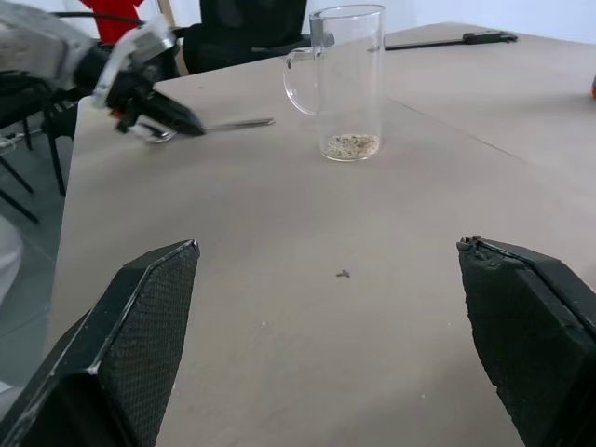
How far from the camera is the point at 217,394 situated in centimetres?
17.9

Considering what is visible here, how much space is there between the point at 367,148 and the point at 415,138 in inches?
2.28

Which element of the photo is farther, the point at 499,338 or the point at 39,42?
the point at 39,42

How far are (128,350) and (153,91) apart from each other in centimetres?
39.5

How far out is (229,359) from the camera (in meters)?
0.19

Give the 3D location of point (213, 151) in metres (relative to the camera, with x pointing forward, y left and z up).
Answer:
(0.402, 0.087, 0.076)

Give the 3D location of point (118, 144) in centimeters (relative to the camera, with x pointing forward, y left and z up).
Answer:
(45.0, 21.4, 9.4)

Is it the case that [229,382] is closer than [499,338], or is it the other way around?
[499,338]

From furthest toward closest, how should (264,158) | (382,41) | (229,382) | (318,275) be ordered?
(264,158) → (382,41) → (318,275) → (229,382)

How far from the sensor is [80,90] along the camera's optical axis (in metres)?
0.40

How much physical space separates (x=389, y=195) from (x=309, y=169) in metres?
0.09

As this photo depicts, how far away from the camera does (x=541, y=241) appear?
0.24 metres

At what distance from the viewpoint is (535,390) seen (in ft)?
0.22

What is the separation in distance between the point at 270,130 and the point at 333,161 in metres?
0.11

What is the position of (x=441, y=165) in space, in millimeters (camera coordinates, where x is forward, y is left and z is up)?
(329, -133, 50)

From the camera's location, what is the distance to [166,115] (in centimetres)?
41.2

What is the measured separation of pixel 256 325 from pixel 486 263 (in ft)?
0.49

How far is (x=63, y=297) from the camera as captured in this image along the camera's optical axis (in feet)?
0.82

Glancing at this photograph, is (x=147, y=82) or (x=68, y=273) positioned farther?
(x=147, y=82)

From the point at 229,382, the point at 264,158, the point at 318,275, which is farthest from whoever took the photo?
the point at 264,158

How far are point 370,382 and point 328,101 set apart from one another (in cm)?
25.4

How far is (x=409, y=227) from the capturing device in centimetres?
26.3

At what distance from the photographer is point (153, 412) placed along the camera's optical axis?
0.07 meters
